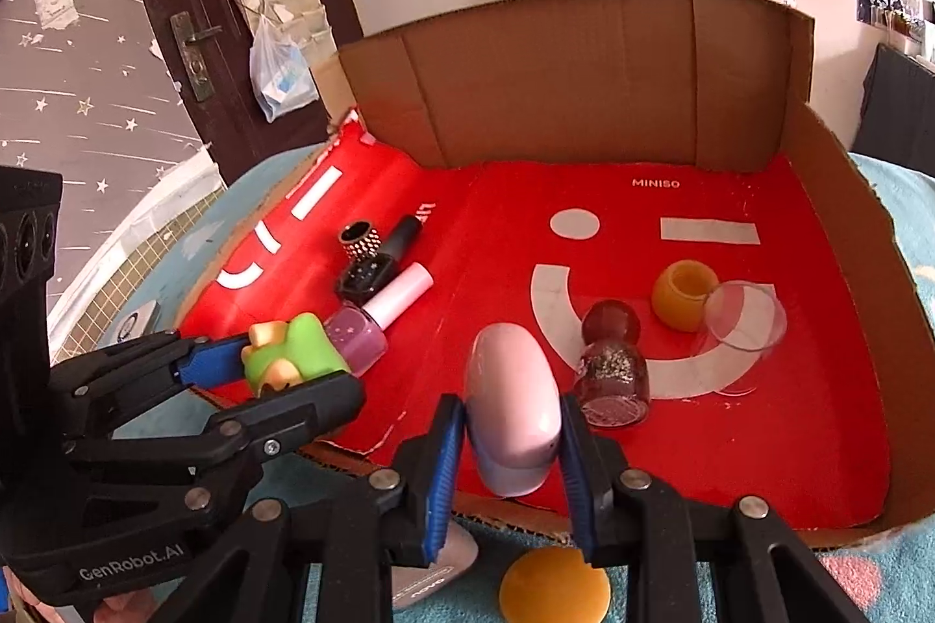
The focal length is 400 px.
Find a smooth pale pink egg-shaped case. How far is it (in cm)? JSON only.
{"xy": [514, 418], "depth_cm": 9.8}
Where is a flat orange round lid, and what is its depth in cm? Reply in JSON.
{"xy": [555, 594], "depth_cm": 10.6}
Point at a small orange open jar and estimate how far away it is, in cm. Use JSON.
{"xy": [683, 295], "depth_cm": 17.2}
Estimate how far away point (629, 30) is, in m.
0.208
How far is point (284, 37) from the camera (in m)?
0.774
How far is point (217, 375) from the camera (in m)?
0.132
